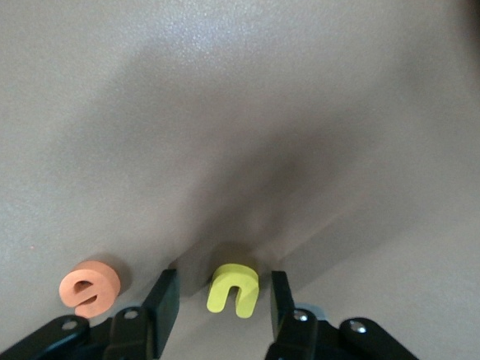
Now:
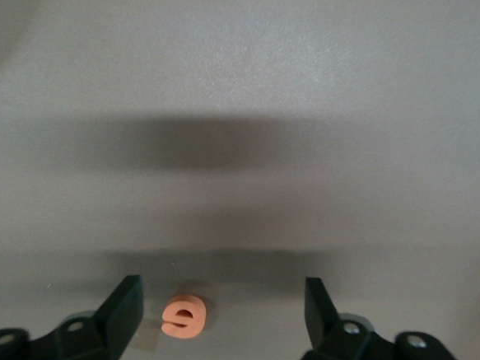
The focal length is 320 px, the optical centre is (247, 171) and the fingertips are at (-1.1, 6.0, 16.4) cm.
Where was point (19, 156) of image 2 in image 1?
out of view
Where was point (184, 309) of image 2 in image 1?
[85, 280]
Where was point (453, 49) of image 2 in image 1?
out of view
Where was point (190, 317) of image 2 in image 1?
[96, 288]
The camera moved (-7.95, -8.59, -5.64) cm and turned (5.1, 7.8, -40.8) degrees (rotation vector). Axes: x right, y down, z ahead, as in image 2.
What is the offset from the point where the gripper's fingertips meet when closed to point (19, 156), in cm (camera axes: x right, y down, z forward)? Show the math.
In image 1: out of view, so can't triangulate
Depth ≈ 17.4 cm
Right of the camera ≈ -12.6 cm
Down from the camera ≈ -0.8 cm
From the fingertips = (right, down, depth) − fingertips = (-12.6, -0.8, 17.4) − (-1.1, 6.0, 16.4) = (-11.5, -6.8, 1.0) cm
Would closing now pinch that exact spot? no
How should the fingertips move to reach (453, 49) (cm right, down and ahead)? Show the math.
In image 1: out of view, so can't triangulate
Depth ≈ 16.4 cm
Right of the camera ≈ 10.7 cm
Down from the camera ≈ -6.4 cm
From the fingertips = (right, down, depth) − fingertips = (10.7, -6.4, 16.4) − (-1.1, 6.0, 16.4) = (11.8, -12.4, 0.0) cm
Would closing now pinch that exact spot? no
